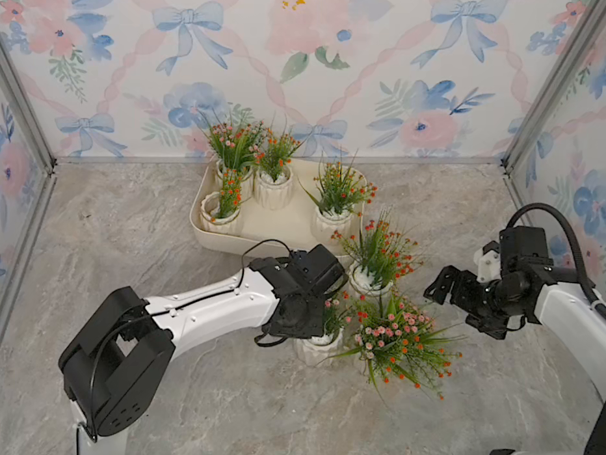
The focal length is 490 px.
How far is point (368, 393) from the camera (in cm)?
87.8
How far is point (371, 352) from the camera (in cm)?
77.5
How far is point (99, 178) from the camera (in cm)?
120.6
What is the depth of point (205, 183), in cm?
109.8
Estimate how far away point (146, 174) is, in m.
1.21
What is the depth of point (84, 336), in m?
0.51
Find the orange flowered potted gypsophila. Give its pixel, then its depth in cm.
(224, 204), 102.9 cm
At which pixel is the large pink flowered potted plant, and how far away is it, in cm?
(398, 341), 76.3 cm
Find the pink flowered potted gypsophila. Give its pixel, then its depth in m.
(233, 146), 1.042 m
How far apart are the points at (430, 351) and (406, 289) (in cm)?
23.4
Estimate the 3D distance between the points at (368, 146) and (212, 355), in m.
0.66
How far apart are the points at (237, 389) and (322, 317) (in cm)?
22.0
